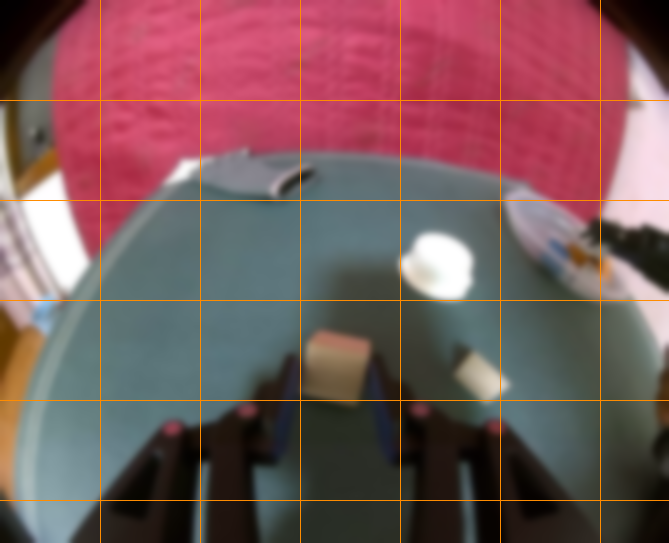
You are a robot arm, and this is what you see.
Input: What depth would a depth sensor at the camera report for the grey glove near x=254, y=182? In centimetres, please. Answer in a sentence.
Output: It's roughly 28.0 centimeters from the lens.
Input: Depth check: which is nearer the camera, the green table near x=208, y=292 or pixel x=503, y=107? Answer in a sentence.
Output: The green table near x=208, y=292 is nearer the lens.
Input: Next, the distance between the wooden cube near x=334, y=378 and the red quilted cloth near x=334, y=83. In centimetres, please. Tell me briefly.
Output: Around 46.8 centimeters.
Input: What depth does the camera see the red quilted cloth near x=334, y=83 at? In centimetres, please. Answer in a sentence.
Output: It's 34.3 centimeters away.
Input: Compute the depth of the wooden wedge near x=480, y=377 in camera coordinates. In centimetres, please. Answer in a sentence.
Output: I'd say 12.3 centimeters.
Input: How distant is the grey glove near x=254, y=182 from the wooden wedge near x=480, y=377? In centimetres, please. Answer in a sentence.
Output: That's roughly 29.9 centimeters.
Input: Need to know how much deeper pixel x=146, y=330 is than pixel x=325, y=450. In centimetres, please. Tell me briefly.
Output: 3.9 centimeters more distance.
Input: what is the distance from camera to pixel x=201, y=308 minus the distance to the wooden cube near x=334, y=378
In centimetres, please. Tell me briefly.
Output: 5.0 centimeters.
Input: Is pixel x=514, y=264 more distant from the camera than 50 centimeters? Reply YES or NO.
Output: NO
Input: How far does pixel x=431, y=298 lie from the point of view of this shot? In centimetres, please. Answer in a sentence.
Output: The depth is 18.2 centimeters.
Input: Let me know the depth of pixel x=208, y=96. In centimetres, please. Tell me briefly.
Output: 32.4 centimeters, roughly.
